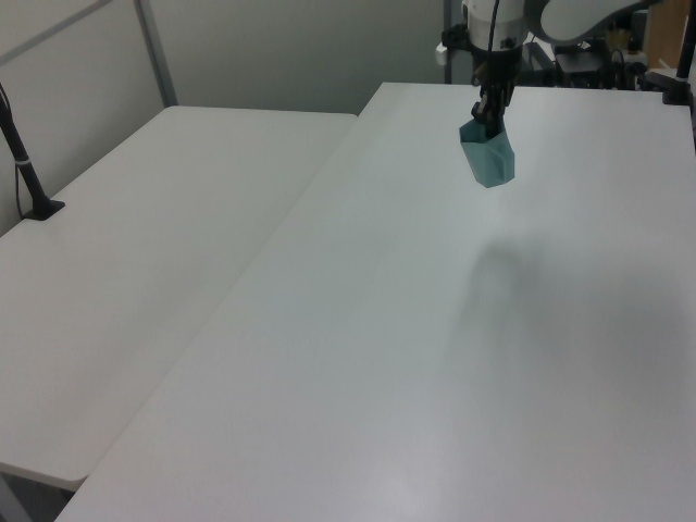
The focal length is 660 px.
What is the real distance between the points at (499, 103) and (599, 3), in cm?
27.1
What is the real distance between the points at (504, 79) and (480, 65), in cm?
4.4
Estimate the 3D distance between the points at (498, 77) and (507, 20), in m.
0.100
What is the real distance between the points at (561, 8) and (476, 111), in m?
0.250
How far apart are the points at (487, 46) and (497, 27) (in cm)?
3.4
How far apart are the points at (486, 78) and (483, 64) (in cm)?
2.4
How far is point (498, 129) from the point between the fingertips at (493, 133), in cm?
1.1
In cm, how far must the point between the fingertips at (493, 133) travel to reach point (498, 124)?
2.0
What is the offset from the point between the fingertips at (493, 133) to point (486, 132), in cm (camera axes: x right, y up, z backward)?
-1.5, -0.1, 1.5
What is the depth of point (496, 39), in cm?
97.6
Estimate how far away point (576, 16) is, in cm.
83.8
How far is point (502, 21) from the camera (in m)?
0.954
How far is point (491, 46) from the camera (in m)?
0.987
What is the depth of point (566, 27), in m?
0.850
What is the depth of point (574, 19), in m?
0.840
